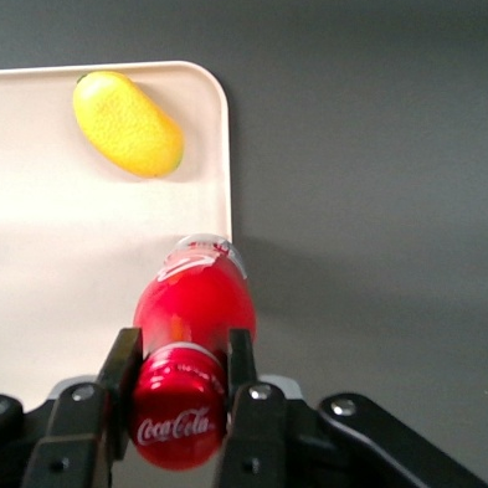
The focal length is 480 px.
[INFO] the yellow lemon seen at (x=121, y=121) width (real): 46 millimetres.
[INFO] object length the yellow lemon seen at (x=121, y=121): 83 millimetres.
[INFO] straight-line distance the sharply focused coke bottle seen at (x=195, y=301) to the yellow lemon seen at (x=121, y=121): 160 millimetres.
